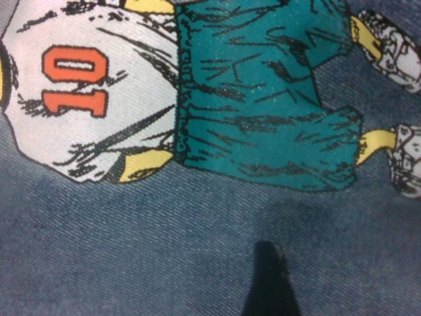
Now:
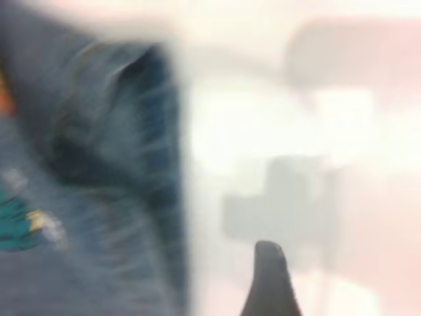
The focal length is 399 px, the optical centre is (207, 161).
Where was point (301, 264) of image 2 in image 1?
out of view
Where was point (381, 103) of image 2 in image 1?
out of view
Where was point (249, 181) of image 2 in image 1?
out of view
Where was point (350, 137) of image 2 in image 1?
out of view
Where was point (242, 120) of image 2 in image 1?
out of view
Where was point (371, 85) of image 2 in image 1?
out of view
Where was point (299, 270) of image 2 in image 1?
out of view
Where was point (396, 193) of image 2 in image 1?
out of view
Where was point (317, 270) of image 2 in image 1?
out of view
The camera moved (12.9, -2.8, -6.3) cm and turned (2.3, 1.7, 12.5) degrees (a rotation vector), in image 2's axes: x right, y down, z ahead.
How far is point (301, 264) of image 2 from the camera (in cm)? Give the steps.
Match in image 1: out of view, so can't triangulate
Estimated depth ≈ 23.7 cm
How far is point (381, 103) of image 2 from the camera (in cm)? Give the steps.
Match in image 1: out of view, so can't triangulate
Estimated depth ≈ 21.9 cm
